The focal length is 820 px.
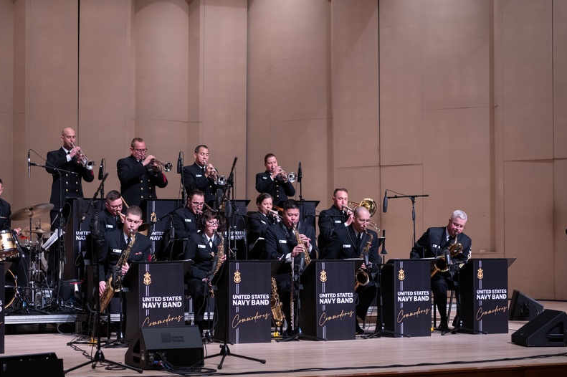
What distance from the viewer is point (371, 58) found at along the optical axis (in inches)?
475

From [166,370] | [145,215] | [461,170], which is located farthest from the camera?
[461,170]

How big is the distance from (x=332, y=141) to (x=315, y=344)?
555 cm

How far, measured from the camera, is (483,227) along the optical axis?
11328mm

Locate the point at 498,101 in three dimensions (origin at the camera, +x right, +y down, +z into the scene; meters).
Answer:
(2.94, -1.19, 11.27)

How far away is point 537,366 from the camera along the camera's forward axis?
18.0 feet

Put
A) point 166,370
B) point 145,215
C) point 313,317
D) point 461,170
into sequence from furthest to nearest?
point 461,170 → point 145,215 → point 313,317 → point 166,370

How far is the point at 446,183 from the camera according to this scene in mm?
11517

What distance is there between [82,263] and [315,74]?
209 inches

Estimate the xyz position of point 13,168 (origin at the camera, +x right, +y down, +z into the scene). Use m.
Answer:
(-3.84, -0.28, 11.54)

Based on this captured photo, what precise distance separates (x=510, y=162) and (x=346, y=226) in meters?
3.62

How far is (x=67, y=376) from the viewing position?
511cm

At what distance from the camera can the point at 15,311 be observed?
792 centimetres

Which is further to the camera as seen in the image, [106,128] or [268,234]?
[106,128]

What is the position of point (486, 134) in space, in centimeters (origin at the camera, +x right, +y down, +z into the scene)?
(280, -75, 1135)

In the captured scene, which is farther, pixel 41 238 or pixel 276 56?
pixel 276 56

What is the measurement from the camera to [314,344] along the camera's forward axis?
715 cm

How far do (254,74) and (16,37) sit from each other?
3631 mm

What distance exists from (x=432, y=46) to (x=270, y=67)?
2.56 meters

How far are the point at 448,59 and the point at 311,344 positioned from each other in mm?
5845

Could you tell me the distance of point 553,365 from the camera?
5.53 metres

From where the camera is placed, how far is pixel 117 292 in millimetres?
7457

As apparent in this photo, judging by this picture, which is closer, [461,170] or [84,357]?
[84,357]
